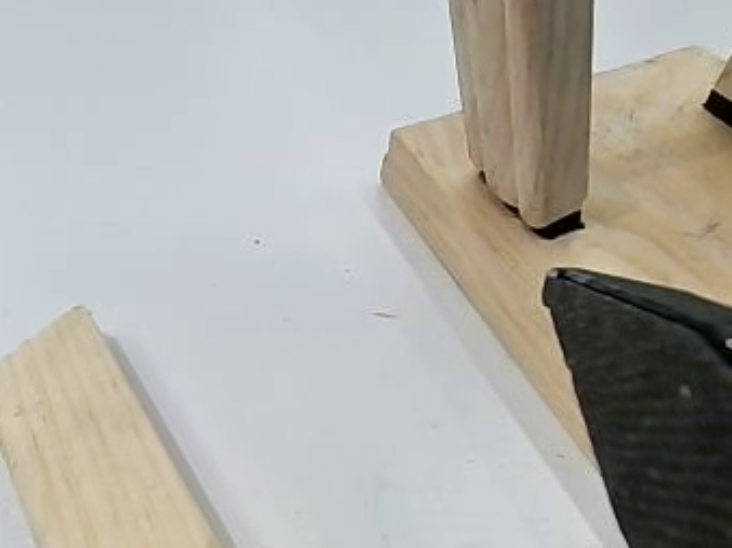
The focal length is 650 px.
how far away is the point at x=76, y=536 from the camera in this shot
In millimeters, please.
Maybe 142 millimeters.
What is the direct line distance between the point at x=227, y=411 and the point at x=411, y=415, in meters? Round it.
Straight line: 0.05 meters.
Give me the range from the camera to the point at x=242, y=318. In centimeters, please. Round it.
Roughly 21 centimeters.
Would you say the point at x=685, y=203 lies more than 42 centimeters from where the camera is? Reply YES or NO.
NO
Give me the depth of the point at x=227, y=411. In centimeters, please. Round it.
The point at x=227, y=411 sits about 19 centimeters away.
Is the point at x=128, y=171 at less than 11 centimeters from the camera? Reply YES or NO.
NO
